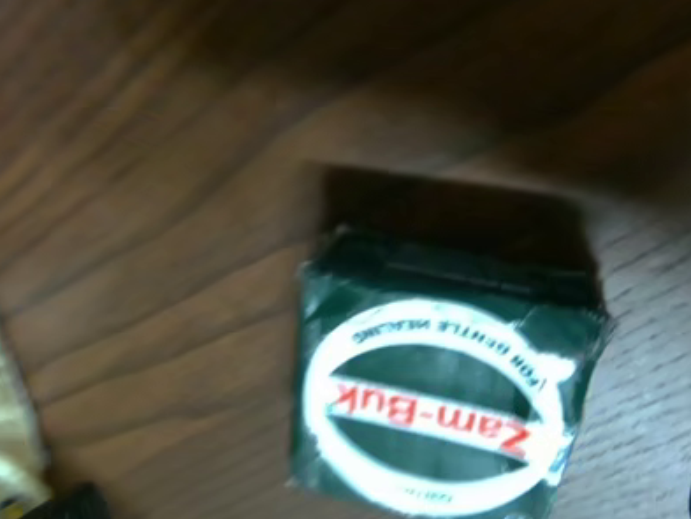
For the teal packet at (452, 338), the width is 6 centimetres.
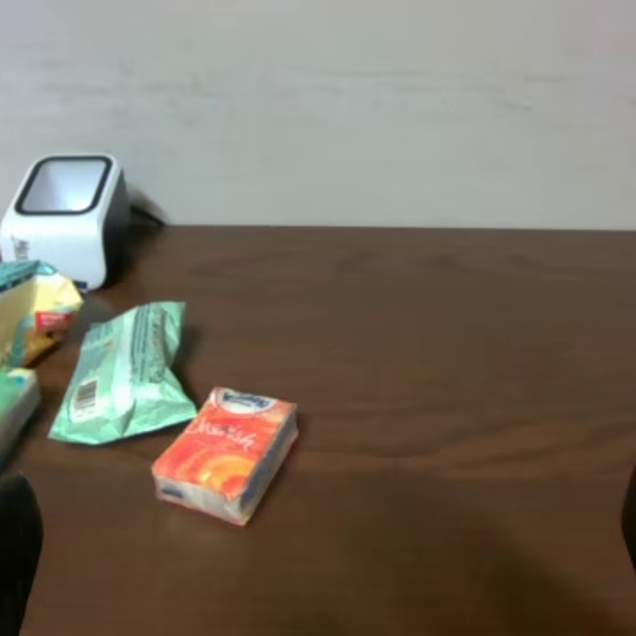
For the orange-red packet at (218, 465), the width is 5 centimetres.
